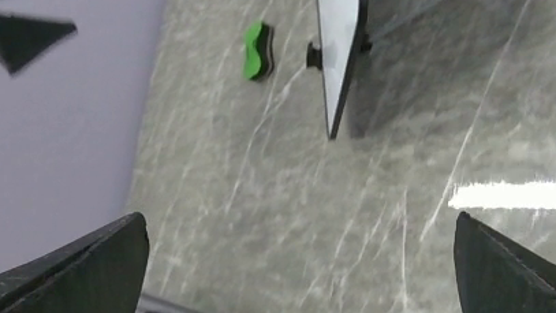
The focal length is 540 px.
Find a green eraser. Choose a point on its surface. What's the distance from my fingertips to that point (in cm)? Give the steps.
Where the fingertips would meet: pixel (297, 229), depth ≈ 14.9 cm
Green eraser: pixel (258, 66), depth ≈ 63.4 cm
Ahead = object depth − fingertip depth = 63.4 − 14.9 = 48.5 cm
Right of the fingertips ≈ -6.3 cm
Down from the fingertips ≈ -13.2 cm
Distance = √(ahead² + right² + down²) = √(48.5² + (-6.3)² + (-13.2)²) = 50.7 cm
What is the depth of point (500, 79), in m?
0.412
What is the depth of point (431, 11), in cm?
47.9
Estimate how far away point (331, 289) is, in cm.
49.8
